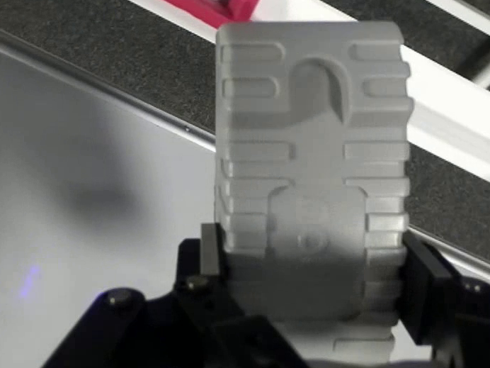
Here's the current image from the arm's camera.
Check whether the width of the gray eraser is under 3.3 cm.
No

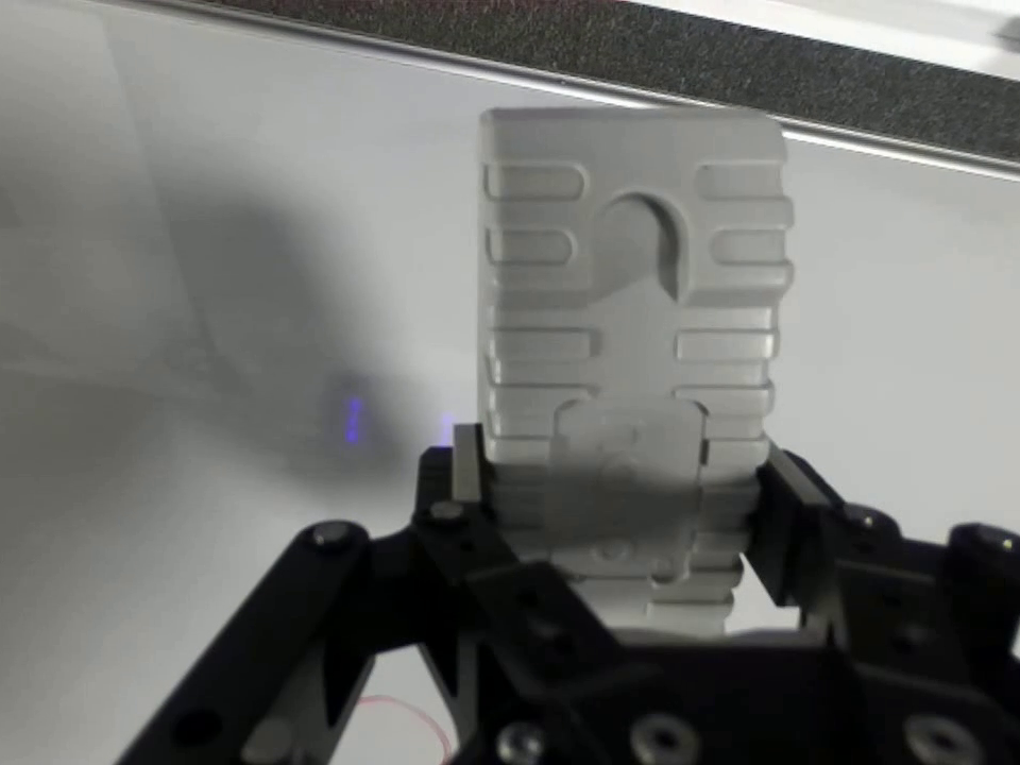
Check whether the width of the grey block is under 2 cm.
No

